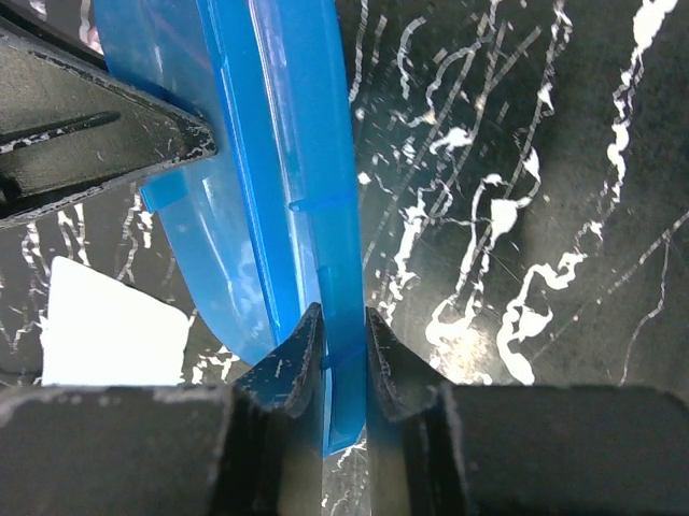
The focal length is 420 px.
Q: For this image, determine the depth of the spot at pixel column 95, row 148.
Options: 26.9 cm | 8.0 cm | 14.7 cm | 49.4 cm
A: 14.7 cm
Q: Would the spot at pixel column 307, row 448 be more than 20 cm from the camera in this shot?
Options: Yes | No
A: No
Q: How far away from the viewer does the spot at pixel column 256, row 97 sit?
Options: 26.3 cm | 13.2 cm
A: 13.2 cm
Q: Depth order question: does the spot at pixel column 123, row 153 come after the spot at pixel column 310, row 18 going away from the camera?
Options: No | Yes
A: Yes
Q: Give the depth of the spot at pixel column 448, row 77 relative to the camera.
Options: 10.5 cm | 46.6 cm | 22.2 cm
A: 22.2 cm
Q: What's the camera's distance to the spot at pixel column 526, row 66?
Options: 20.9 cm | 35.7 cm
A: 20.9 cm
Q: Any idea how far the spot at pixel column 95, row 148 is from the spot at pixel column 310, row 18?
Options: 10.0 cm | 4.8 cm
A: 10.0 cm
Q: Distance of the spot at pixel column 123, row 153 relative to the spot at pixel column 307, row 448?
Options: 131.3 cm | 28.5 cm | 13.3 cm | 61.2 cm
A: 13.3 cm
